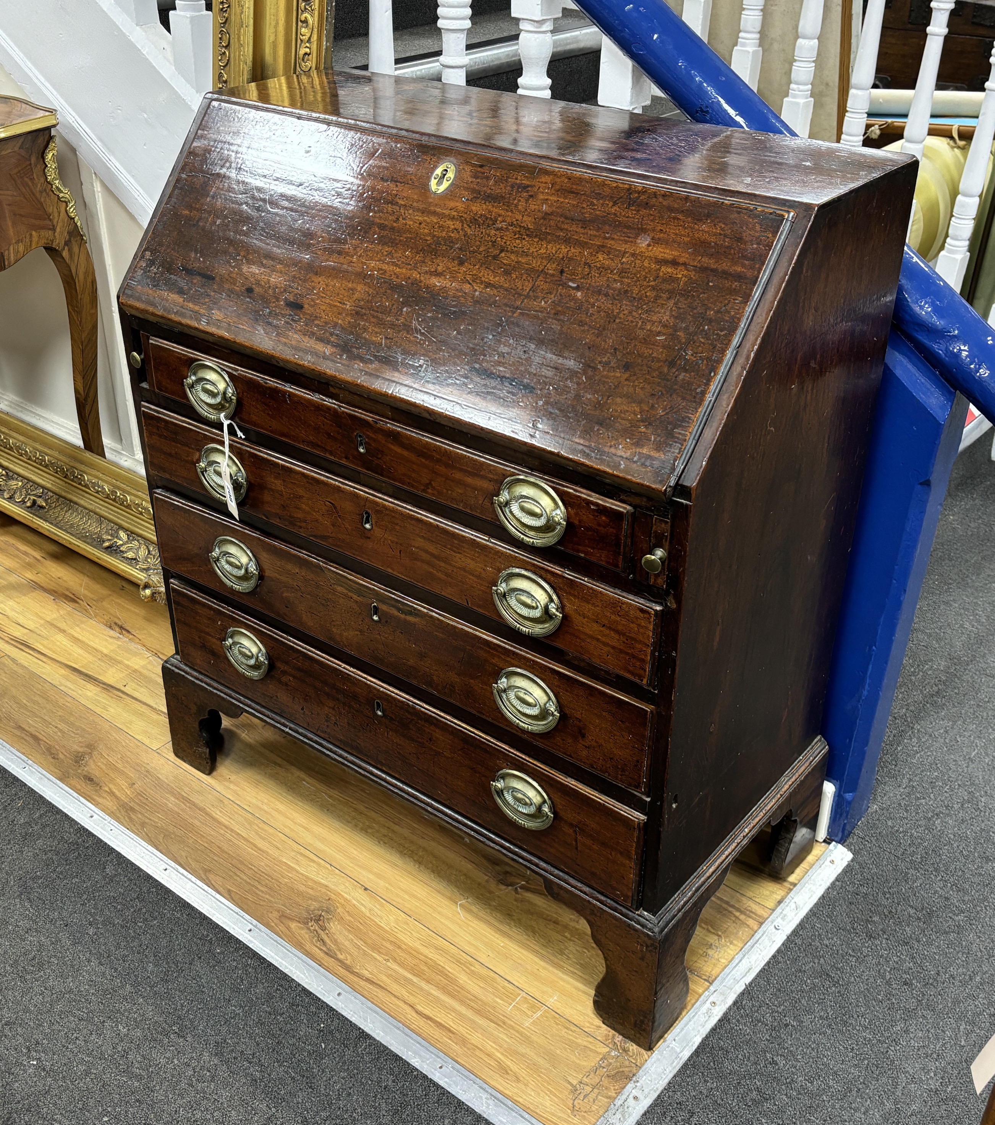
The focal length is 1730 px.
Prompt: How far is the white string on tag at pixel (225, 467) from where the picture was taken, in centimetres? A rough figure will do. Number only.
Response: 254

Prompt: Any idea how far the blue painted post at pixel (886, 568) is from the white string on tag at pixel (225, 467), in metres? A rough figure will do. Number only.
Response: 1.01

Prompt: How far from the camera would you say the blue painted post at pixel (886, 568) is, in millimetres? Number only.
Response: 2633

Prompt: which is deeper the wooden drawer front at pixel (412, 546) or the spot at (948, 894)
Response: spot at (948, 894)

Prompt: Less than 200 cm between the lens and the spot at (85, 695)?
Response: no

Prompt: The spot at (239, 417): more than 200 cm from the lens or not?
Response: yes

